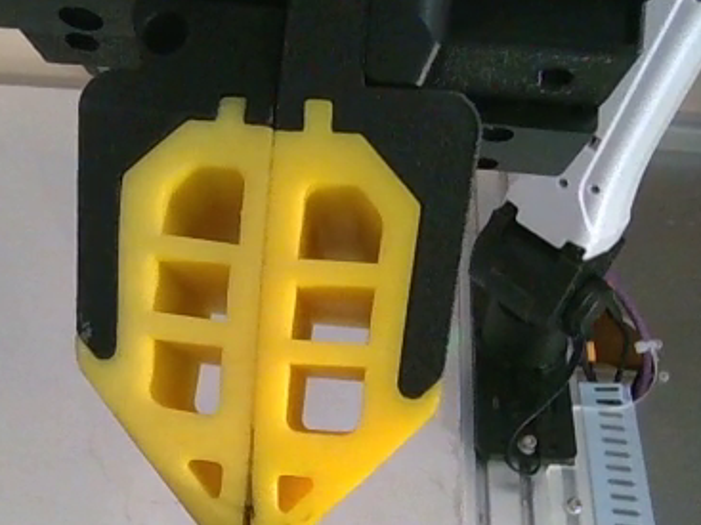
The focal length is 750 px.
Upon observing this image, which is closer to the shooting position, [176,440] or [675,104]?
[176,440]

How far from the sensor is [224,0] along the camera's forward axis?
4.15 inches

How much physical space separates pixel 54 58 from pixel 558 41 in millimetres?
84

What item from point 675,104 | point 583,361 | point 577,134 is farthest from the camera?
point 583,361

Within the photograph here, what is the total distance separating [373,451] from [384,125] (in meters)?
0.04

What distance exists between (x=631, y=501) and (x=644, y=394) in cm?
9.1

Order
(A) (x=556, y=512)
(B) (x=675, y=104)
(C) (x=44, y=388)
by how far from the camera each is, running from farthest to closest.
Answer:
(C) (x=44, y=388) > (A) (x=556, y=512) > (B) (x=675, y=104)

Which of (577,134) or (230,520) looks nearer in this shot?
(230,520)

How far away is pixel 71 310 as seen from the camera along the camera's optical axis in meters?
0.60

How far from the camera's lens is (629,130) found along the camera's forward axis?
16.82 inches

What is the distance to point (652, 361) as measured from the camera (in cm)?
59.5

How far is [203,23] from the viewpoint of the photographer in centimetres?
10.2

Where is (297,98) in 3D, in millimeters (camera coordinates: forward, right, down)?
(98, -7, -21)

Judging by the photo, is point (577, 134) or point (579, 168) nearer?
point (577, 134)

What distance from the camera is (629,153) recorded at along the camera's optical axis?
434 mm

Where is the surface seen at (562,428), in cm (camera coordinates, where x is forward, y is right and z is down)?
(54.3, 15.1, 11.9)

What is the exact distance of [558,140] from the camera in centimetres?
14.0

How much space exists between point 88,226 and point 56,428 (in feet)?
1.57

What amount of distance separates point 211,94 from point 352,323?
0.04m

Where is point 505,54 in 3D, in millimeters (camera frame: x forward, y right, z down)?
(119, 23, -31)

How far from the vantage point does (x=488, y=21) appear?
0.387 feet

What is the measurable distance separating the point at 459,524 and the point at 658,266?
30.4 centimetres

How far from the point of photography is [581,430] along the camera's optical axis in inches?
21.88
